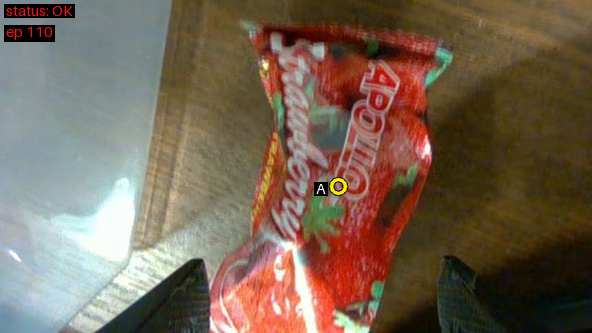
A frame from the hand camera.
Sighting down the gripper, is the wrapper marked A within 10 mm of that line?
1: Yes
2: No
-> 2
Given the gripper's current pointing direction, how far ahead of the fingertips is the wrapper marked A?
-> 6 mm
